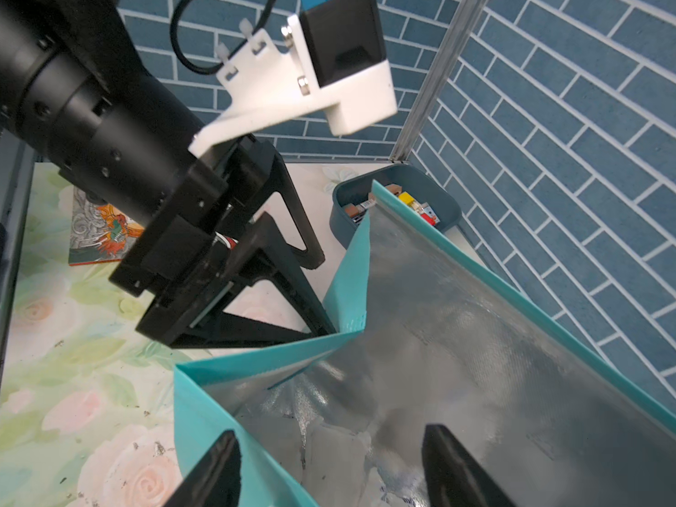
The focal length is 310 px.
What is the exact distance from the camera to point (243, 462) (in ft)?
0.32

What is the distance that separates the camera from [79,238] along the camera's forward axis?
14.91 inches

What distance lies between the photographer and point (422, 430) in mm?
260

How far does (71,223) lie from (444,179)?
69.8cm

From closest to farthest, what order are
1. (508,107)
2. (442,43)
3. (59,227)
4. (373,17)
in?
(373,17), (59,227), (508,107), (442,43)

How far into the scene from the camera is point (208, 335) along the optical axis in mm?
137

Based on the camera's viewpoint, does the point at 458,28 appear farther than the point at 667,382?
Yes

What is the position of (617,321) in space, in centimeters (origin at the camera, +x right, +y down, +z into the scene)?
(42.5, 9.8, 48.2)

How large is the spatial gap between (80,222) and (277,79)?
41.1 cm

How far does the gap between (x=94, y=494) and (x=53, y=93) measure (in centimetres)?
30.1

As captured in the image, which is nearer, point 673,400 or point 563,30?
point 673,400

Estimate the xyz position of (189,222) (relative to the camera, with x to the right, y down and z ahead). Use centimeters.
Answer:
(-5.9, -1.2, 12.1)

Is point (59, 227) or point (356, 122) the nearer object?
point (356, 122)

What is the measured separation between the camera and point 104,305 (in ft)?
1.12

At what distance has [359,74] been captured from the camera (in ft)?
0.42

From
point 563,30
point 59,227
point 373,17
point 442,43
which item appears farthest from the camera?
point 442,43

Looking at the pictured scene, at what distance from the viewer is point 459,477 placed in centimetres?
6.9

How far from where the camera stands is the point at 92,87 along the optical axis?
116mm

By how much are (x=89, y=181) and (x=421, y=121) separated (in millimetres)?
748

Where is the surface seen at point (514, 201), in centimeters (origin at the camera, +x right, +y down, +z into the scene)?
(33.3, -9.1, 59.7)

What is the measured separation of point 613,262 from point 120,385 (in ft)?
2.20

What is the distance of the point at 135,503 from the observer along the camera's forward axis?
0.828 ft

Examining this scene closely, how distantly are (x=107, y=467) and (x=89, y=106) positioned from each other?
295mm
